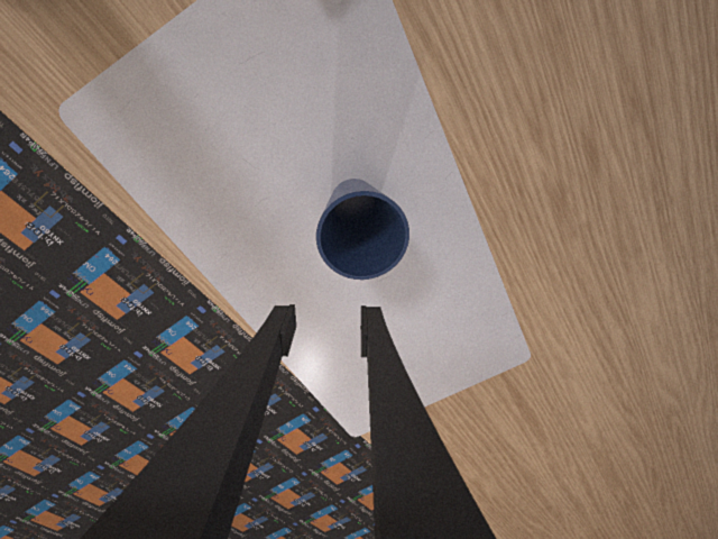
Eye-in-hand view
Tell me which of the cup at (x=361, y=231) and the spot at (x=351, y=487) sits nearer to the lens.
The cup at (x=361, y=231)
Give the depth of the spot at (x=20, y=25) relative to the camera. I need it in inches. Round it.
9 inches
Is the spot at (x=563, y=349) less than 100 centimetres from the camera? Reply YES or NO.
YES
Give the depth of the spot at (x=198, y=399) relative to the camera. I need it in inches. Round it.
48 inches
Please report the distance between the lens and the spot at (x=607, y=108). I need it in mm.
288 millimetres
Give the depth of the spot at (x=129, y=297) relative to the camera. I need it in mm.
1008 millimetres
